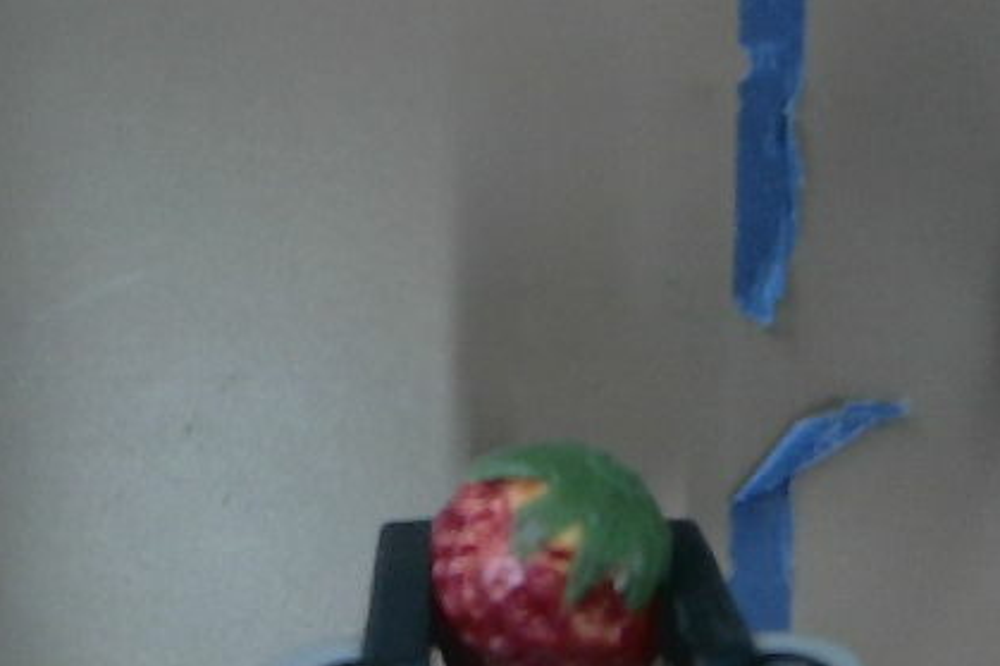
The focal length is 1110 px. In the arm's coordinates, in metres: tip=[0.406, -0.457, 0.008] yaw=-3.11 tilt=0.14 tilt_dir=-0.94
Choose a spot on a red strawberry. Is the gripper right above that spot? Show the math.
Red strawberry: at (550, 547)
Spot straight below the gripper: (538, 590)
Error right in the picture: about 0.001 m
Error up in the picture: about 0.015 m
Picture right, in the arm's axes = (cos(yaw), sin(yaw)) = (cos(-3.11), sin(-3.11)) = (-1.000, -0.032)
Picture up, in the arm's axes = (-sin(yaw), cos(yaw)) = (0.032, -1.000)
Move = error right * picture right + error up * picture up = 0.001 * (-1.000, -0.032) + 0.015 * (0.032, -1.000) = (-0.001, -0.015) m
Target = tip + move = (0.406, -0.457) + (-0.001, -0.015) = (0.405, -0.472) m
Distance to move = sqrt((-0.001)^2 + (-0.015)^2) = 0.015 m
Lined up (within 0.02 m)? 0.015 < 0.02, so yes
